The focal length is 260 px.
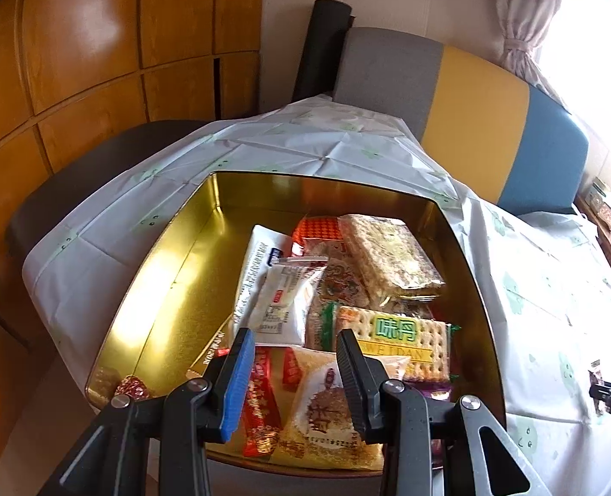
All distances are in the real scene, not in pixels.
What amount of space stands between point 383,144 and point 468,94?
576 mm

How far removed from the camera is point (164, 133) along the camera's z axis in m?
0.549

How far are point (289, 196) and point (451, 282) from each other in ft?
0.665

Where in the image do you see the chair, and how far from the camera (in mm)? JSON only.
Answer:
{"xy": [480, 94], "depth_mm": 676}

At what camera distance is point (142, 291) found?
0.178 m

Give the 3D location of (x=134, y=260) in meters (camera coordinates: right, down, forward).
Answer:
(-0.190, 0.011, 0.248)

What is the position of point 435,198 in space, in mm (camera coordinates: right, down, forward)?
(213, -83, 390)

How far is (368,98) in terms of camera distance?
864 millimetres

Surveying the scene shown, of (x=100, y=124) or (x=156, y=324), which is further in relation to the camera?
(x=100, y=124)

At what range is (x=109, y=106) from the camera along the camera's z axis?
532 mm

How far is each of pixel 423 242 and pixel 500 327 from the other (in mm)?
138

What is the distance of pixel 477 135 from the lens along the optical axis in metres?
0.754

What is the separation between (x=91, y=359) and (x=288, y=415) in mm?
182

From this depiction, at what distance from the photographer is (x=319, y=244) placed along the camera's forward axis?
267 millimetres

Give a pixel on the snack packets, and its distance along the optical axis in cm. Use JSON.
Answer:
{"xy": [386, 257], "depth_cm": 22.4}

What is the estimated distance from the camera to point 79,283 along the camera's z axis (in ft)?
0.700

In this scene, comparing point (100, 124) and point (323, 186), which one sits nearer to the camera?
point (323, 186)

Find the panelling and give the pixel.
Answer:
[82, 52]

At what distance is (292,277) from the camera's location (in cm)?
21.1

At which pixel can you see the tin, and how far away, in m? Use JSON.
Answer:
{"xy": [159, 274], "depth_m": 0.204}

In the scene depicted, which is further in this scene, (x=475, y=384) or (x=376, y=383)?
(x=475, y=384)
